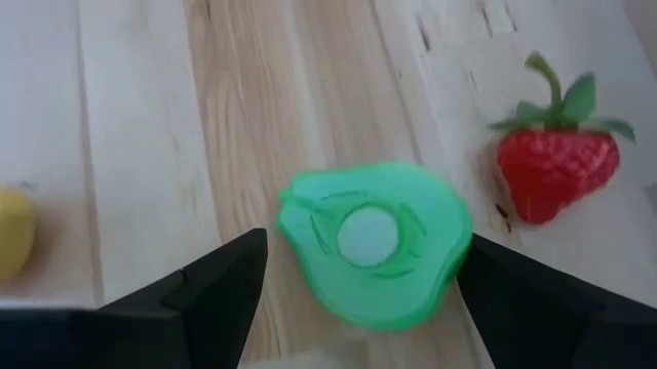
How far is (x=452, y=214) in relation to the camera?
0.293 ft

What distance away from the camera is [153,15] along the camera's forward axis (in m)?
0.138

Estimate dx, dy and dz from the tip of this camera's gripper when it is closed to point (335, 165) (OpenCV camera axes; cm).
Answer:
(-0.8, -2.6, 1.5)

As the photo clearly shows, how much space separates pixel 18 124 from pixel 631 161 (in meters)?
0.234

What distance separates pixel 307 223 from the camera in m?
0.094

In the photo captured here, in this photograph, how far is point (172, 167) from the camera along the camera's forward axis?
0.411 ft

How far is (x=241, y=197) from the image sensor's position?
4.82 inches

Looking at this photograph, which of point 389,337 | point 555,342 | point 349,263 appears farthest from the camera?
point 389,337

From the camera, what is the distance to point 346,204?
3.59 inches

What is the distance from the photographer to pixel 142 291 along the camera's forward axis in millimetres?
65

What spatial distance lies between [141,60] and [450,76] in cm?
12.4

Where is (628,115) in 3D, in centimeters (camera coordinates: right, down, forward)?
(11.3, -2.7, 12.5)

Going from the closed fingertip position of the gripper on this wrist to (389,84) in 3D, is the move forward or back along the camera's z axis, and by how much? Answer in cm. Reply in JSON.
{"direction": "forward", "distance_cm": 2.0}

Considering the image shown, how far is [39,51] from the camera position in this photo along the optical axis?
5.35 inches

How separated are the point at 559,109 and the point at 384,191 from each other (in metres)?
0.059

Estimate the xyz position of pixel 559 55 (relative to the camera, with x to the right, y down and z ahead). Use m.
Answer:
(0.091, -0.051, 0.130)

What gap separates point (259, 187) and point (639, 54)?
156mm

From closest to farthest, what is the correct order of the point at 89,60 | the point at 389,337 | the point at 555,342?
the point at 555,342, the point at 389,337, the point at 89,60

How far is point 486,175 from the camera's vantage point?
0.400 ft

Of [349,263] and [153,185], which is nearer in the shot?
[349,263]

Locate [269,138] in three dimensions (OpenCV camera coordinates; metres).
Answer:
(-0.023, -0.018, 0.127)

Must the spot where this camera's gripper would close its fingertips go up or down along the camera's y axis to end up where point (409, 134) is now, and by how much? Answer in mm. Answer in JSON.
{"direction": "up", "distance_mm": 38}

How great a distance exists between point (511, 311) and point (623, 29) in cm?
13.1

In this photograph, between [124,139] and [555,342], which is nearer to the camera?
[555,342]

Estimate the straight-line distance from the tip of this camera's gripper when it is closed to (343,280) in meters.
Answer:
0.023

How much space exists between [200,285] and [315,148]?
71mm

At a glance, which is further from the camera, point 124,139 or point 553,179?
point 124,139
